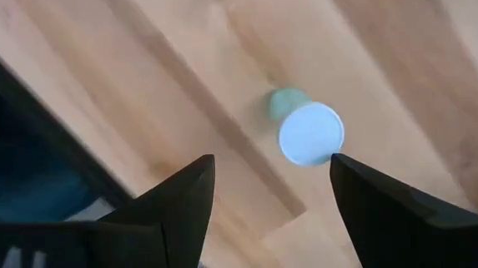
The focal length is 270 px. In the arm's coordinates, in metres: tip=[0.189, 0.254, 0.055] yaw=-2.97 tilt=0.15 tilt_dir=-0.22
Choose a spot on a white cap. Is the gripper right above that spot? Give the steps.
White cap: at (310, 131)
Where the gripper would land: (282, 119)
Error right in the picture: about 0.012 m
Error up in the picture: about 0.015 m (as if seen from straight overhead; perspective puts the point's pixel below the landing spot)
Picture right, in the arm's axes = (cos(yaw), sin(yaw)) = (cos(-2.97), sin(-2.97)) = (-0.985, -0.171)
Picture up, in the arm's axes = (-sin(yaw), cos(yaw)) = (0.171, -0.985)
Move = error right * picture right + error up * picture up = 0.012 * (-0.985, -0.171) + 0.015 * (0.171, -0.985) = (-0.009, -0.017) m
Goal = tip + move = (0.189, 0.254) + (-0.009, -0.017) = (0.180, 0.237) m
Distance to move = sqrt((-0.009)^2 + (-0.017)^2) = 0.019 m
Lined up (within 0.02 m)? 0.019 < 0.02, so yes
